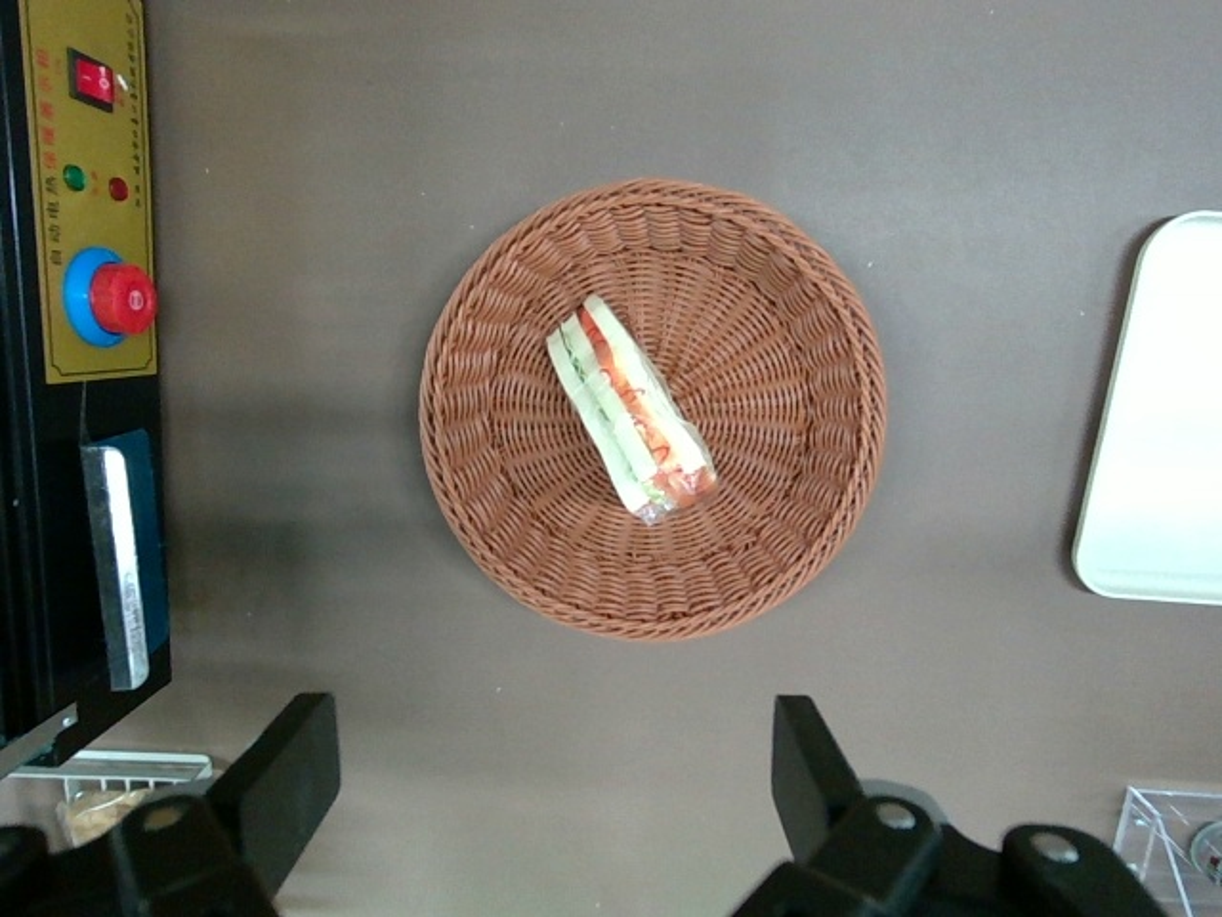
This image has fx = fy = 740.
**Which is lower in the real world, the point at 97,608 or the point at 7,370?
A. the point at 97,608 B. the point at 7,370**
A

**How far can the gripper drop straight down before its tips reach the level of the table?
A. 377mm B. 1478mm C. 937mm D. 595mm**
A

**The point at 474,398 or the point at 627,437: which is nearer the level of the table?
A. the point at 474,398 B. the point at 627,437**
A

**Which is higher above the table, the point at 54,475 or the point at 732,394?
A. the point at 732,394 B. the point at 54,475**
B

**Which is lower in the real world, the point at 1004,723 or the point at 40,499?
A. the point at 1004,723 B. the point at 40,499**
A

